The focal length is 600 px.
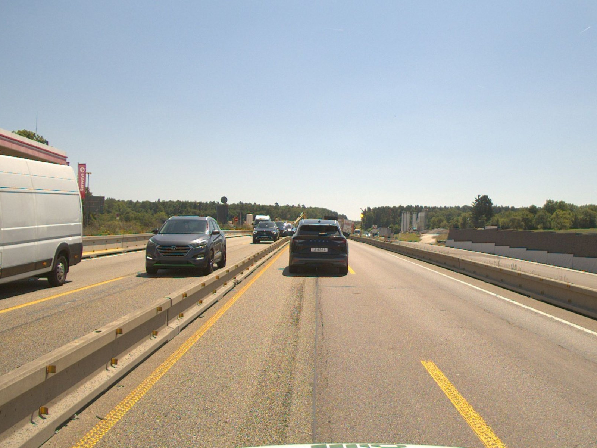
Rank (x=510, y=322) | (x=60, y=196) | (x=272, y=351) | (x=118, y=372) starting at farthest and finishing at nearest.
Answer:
(x=60, y=196) > (x=510, y=322) > (x=272, y=351) > (x=118, y=372)

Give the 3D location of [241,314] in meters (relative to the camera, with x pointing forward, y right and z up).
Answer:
(10.16, -0.95, -1.45)

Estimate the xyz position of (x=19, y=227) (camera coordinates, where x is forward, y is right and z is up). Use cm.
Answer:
(1210, -548, -7)

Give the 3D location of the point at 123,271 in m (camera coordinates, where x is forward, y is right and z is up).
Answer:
(18.56, -5.31, -1.38)

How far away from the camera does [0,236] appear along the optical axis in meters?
11.3

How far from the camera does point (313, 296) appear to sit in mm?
12545

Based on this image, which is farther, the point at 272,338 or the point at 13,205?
the point at 13,205

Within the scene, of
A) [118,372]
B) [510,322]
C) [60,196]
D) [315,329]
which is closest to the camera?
[118,372]

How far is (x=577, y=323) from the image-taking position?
9919 mm

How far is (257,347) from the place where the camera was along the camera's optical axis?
745cm

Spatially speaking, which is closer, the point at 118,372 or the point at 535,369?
the point at 118,372

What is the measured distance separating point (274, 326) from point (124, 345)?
10.1ft

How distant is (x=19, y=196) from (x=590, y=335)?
34.9ft

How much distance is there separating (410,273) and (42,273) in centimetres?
1088

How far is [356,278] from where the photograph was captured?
55.0 ft

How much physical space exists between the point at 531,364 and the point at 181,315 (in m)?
4.62

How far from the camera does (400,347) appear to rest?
749 centimetres

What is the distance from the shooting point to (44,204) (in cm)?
1328

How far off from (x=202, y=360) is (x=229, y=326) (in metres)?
2.21

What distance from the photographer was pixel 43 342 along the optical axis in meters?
7.67

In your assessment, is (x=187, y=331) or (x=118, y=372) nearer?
(x=118, y=372)

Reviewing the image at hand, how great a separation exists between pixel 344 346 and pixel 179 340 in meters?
2.13

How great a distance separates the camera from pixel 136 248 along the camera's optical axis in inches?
1201
